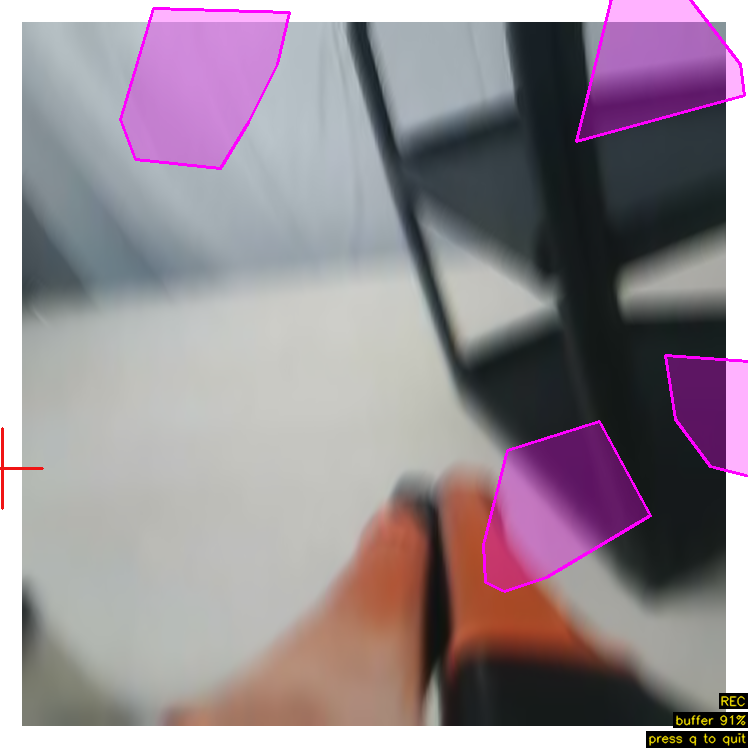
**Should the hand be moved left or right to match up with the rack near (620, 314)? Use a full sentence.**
To grasp the rack near (620, 314), the jaws have to slide right.

